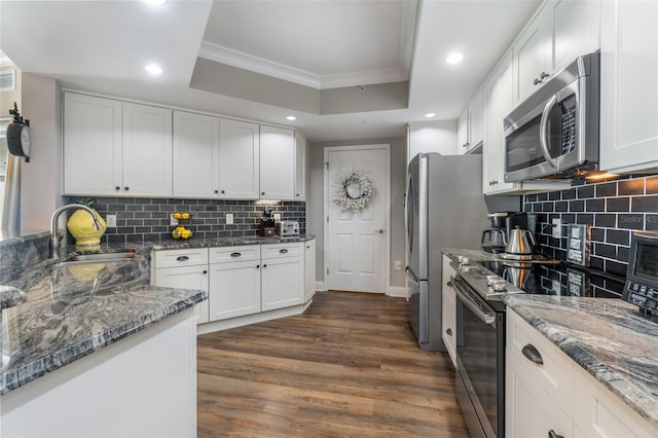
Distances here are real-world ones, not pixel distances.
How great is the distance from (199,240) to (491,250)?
2.82m

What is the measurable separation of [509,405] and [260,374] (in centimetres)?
162

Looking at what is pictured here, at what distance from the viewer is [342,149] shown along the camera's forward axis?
4.30 metres

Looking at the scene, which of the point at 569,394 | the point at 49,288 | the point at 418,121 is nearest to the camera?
the point at 569,394

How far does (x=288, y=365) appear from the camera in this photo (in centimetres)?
226

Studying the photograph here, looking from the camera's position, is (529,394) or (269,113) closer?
(529,394)

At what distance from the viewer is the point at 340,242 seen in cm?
433

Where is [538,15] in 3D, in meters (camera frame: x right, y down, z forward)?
(1.11, -1.07, 1.54)

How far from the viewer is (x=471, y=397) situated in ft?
4.90

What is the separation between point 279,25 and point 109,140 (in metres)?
1.85

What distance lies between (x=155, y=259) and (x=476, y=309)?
2557 mm

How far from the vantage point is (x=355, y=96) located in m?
3.12

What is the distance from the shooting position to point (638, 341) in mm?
728

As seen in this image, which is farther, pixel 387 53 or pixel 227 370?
pixel 387 53

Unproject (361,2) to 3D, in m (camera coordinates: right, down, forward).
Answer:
(0.23, -1.51, 2.04)

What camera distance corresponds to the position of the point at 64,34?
179cm

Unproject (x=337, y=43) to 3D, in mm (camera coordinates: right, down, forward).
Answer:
(76, -1522, 2529)

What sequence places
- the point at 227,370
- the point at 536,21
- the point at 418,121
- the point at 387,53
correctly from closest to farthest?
the point at 536,21 → the point at 227,370 → the point at 387,53 → the point at 418,121

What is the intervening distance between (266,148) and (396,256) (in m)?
2.28

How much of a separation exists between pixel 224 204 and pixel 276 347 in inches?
69.3

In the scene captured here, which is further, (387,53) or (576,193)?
(387,53)

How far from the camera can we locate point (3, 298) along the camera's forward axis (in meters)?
0.94

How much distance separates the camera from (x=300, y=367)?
7.32 feet
